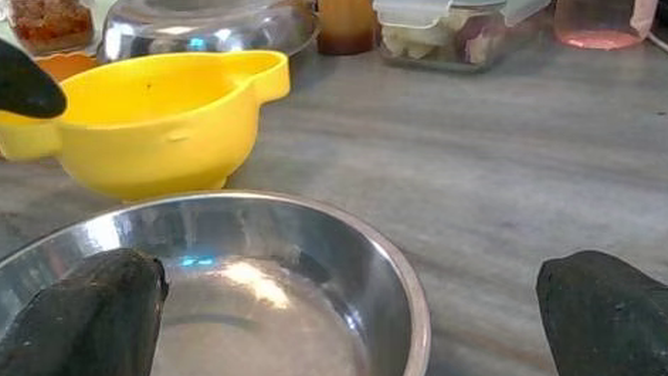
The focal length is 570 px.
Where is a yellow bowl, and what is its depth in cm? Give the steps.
Location: (162, 124)
Edge pixels: (1, 148), (256, 111)
Size in the image = sqrt((256 - 1)^2 + (148 - 111)^2) = 258 px
Real size ≈ 11.5 cm
Distance = focal length * real size / size in the image = 570 * 11.5 / 258 = 25.4 cm
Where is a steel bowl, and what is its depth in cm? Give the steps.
Location: (285, 27)
Edge pixels: (105, 18), (312, 12)
Size in the image = sqrt((312 - 105)^2 + (18 - 12)^2) = 207 px
Real size ≈ 16.1 cm
Distance = focal length * real size / size in the image = 570 * 16.1 / 207 = 44.3 cm
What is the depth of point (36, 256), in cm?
21.4
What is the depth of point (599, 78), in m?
0.393
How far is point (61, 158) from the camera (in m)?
0.258
